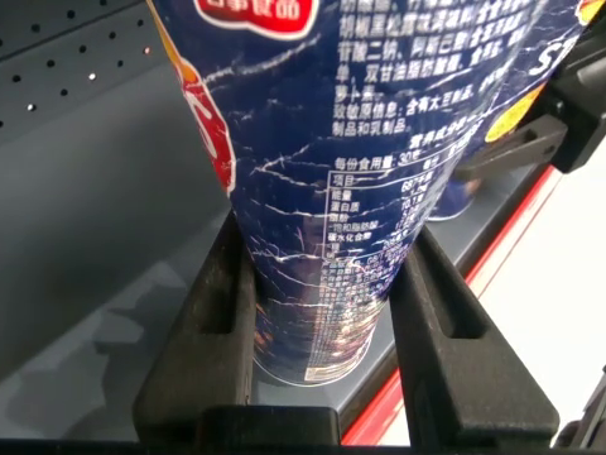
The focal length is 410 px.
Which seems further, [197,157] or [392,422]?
[197,157]

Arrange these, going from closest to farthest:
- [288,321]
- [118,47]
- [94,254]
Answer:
1. [288,321]
2. [94,254]
3. [118,47]

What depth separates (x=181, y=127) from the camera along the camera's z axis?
30.7 cm

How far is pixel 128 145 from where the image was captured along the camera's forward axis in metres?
0.291

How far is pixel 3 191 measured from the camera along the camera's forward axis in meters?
0.256

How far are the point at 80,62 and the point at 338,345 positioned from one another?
0.287 metres

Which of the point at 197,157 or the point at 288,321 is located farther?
the point at 197,157

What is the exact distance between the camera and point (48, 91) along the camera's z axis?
287 millimetres

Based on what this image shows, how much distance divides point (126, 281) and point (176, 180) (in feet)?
0.259

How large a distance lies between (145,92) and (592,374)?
0.487m

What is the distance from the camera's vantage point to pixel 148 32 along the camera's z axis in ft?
1.064

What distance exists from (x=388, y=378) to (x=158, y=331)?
0.128 meters

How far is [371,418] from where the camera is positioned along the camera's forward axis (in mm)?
207

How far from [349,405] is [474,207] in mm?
181

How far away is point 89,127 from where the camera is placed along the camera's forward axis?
29.5 cm

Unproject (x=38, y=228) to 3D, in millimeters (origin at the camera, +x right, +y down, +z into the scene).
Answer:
(-163, 0, 246)

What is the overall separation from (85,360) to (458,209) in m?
0.253

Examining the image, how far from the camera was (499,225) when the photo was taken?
31.4 cm

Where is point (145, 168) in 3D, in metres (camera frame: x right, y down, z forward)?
(-0.109, -0.041, 0.282)

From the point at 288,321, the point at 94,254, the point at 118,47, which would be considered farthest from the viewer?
the point at 118,47

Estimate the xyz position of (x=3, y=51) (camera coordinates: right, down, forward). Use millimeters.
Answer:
(-188, -111, 251)

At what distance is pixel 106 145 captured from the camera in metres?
0.288

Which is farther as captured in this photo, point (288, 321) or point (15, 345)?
point (15, 345)
